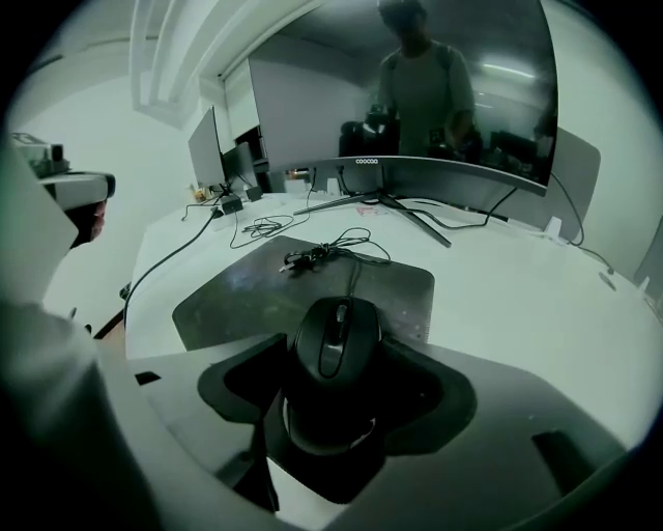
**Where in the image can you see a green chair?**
I don't see the green chair anywhere in the frame.

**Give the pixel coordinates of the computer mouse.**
column 334, row 346

